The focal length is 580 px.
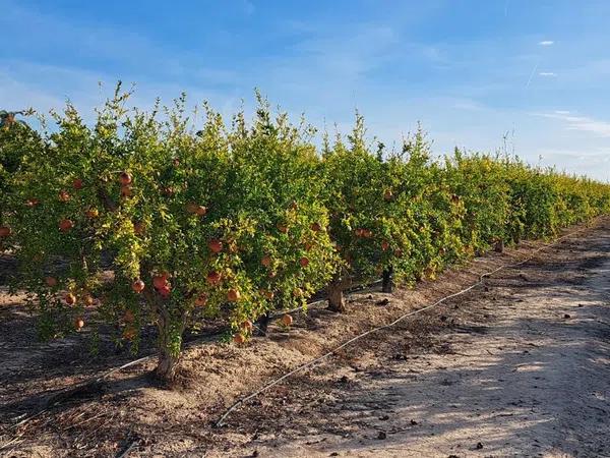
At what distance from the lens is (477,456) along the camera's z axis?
5684 mm

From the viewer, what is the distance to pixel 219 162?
712 cm

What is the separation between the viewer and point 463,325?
11.8 metres

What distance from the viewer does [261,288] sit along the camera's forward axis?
25.9ft

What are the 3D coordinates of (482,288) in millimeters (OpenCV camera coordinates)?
(4941, 1656, 16109)

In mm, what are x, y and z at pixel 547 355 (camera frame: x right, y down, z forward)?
(3884, 2027, 9266)

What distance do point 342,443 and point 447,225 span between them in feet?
27.8

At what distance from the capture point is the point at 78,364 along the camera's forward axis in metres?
8.38

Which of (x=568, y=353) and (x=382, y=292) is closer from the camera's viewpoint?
(x=568, y=353)

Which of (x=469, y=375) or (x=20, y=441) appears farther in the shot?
(x=469, y=375)

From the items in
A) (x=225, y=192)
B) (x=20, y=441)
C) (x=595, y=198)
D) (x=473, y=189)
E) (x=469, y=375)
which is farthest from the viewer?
(x=595, y=198)

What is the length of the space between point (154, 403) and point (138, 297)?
130 centimetres

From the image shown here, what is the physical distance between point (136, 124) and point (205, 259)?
1734 mm

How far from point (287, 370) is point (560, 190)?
82.4 ft

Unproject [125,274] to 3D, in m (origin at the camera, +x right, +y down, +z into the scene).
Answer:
(-1.89, 0.48, 6.08)

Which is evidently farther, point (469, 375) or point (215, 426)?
point (469, 375)

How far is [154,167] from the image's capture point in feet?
22.5

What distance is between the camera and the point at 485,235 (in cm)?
1847

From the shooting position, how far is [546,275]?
741 inches

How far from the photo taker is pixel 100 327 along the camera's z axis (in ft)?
34.6

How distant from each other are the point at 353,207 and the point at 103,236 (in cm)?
586

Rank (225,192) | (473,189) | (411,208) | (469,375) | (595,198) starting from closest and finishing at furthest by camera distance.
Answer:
(225,192) → (469,375) → (411,208) → (473,189) → (595,198)

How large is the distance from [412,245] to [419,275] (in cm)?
226
